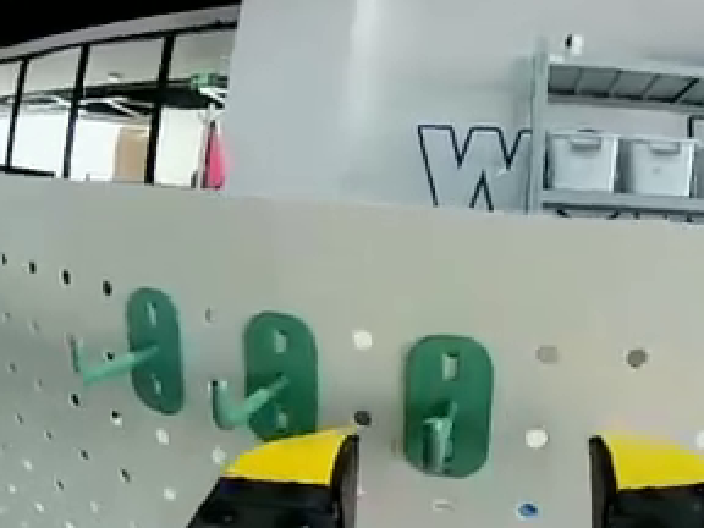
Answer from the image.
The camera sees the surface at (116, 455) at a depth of 19 centimeters.
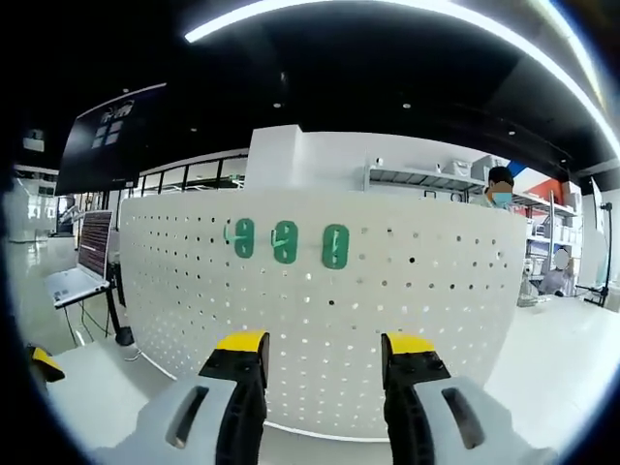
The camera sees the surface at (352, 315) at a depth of 20 centimeters.
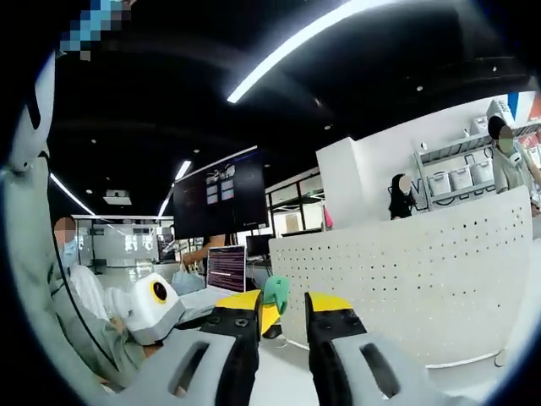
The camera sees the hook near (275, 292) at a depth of 16 centimeters.
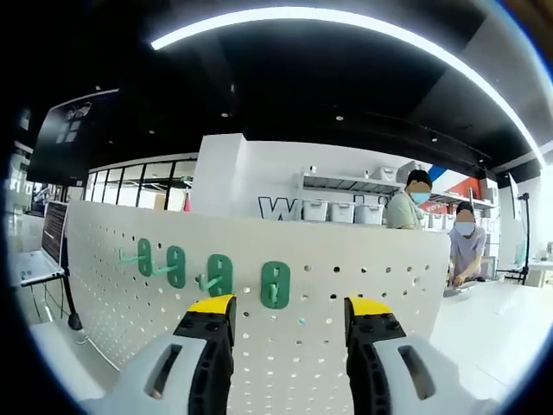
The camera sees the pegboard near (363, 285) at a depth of 15 centimeters.
